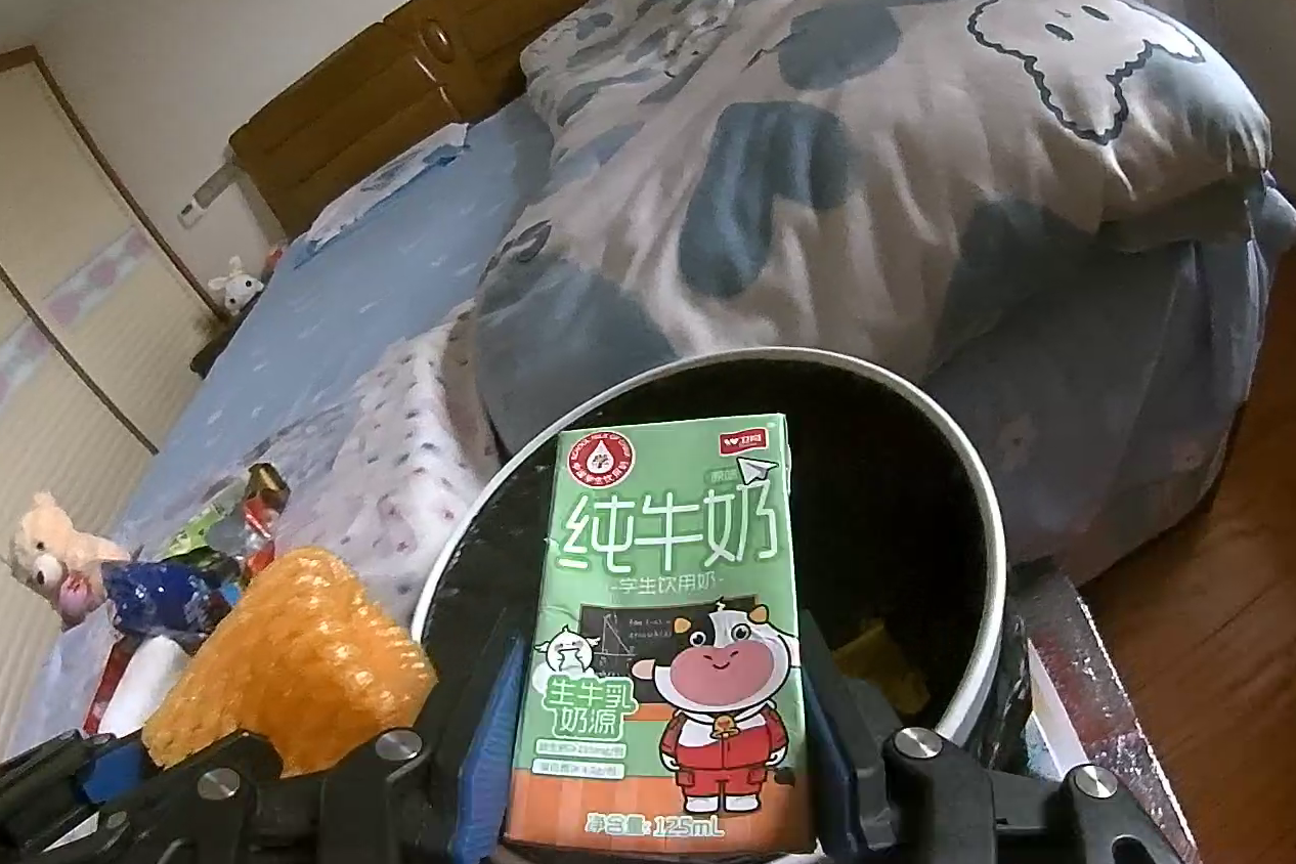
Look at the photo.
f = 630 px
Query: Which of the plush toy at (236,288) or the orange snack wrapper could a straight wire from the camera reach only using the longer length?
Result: the plush toy
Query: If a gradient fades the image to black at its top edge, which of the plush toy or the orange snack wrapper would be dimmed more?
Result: the plush toy
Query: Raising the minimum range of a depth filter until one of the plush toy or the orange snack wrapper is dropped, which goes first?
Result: the orange snack wrapper
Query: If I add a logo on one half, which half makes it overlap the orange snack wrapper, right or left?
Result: left
